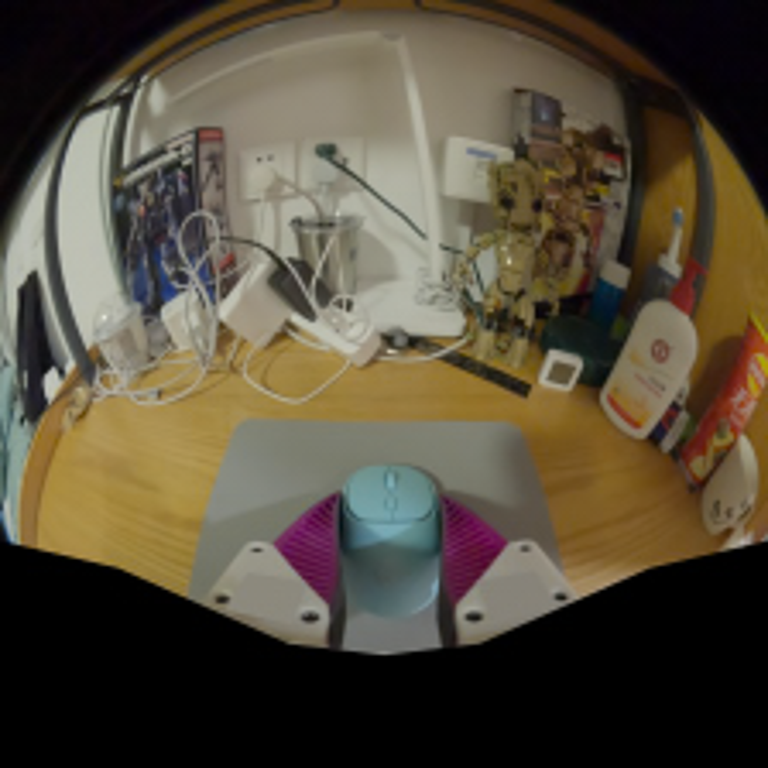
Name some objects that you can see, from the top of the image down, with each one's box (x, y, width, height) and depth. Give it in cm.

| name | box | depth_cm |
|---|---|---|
| gold robot figure | [453, 144, 89, 223] | 31.6 |
| white power adapter | [312, 158, 27, 31] | 32.7 |
| white power adapter | [250, 165, 28, 34] | 31.5 |
| white power adapter | [219, 257, 72, 93] | 30.6 |
| white power adapter | [161, 288, 48, 62] | 29.1 |
| white power strip | [288, 312, 93, 55] | 29.4 |
| black ruler | [411, 339, 120, 59] | 32.1 |
| small white digital thermometer | [538, 350, 45, 41] | 28.5 |
| gray mouse pad | [189, 418, 373, 233] | 21.7 |

